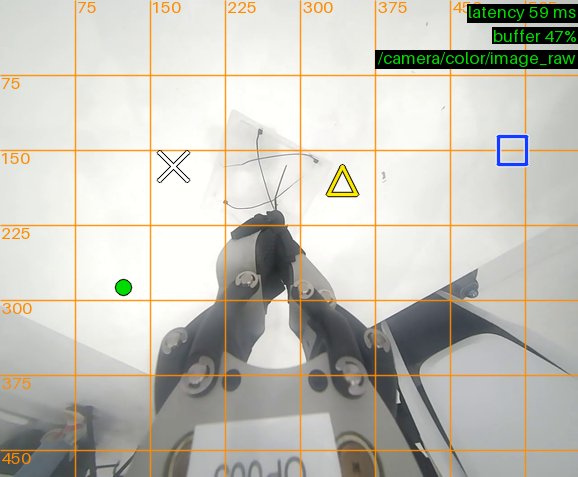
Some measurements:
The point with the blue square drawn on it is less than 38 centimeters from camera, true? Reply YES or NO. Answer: YES
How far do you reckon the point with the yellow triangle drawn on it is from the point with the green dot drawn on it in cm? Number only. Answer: 31.1
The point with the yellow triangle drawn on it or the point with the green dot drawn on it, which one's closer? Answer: point with the yellow triangle drawn on it
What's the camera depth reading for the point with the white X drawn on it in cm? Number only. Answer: 20.9
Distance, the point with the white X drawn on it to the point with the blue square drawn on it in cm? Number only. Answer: 36.1
